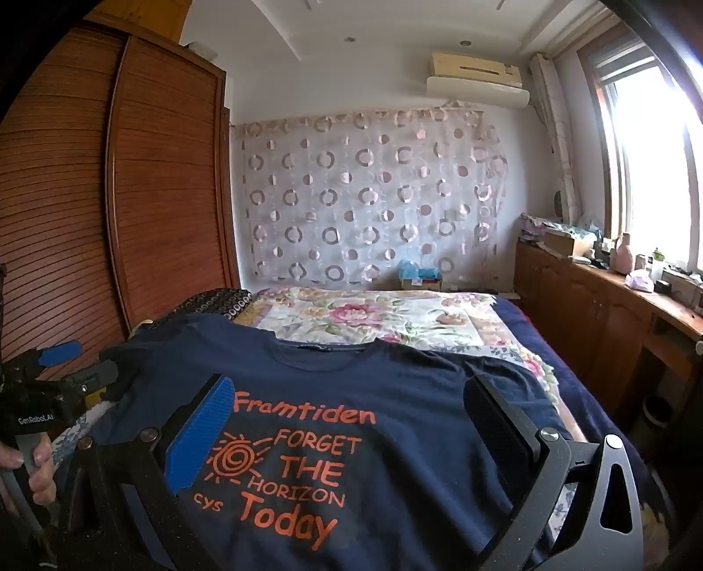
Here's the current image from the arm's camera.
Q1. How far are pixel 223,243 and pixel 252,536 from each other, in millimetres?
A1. Around 1522 millimetres

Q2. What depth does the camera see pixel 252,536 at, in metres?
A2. Around 0.157 metres

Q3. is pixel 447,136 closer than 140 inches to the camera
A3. Yep

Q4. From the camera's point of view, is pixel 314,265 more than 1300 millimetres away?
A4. Yep

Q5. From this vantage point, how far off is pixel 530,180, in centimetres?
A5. Around 167.8 centimetres

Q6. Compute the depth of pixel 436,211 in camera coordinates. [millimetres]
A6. Around 1949 millimetres

